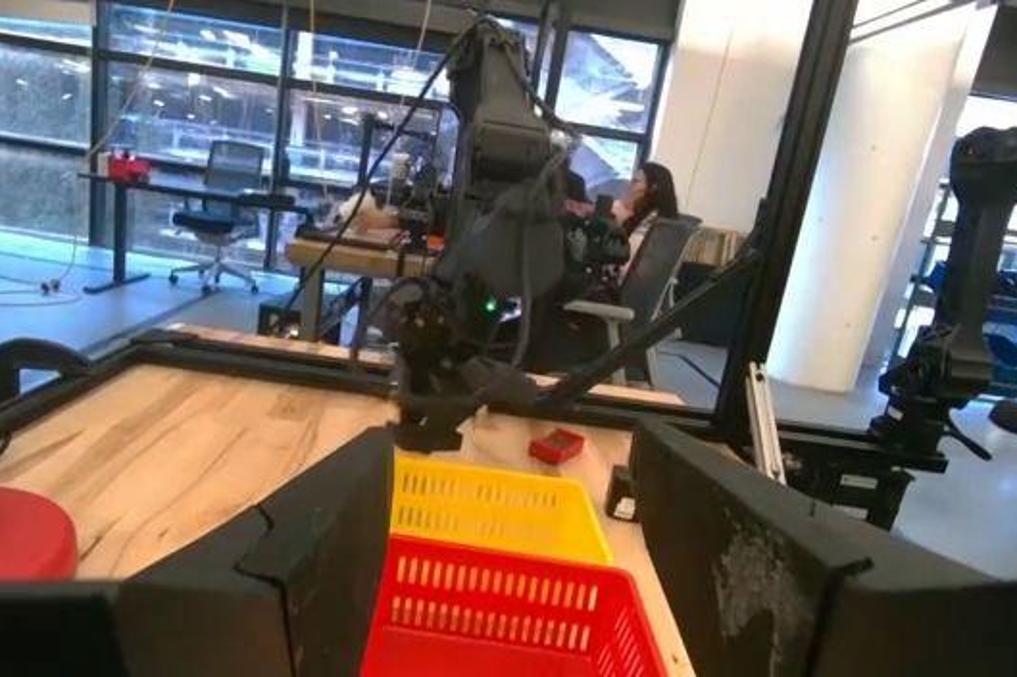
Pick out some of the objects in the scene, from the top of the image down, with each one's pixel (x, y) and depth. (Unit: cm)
1. office chair: [233, 166]; 425.7 cm
2. desk: [185, 187]; 431.2 cm
3. desk: [366, 262]; 201.1 cm
4. small red box: [562, 445]; 65.7 cm
5. yellow plastic basket: [433, 499]; 46.7 cm
6. red plastic basket: [443, 608]; 36.4 cm

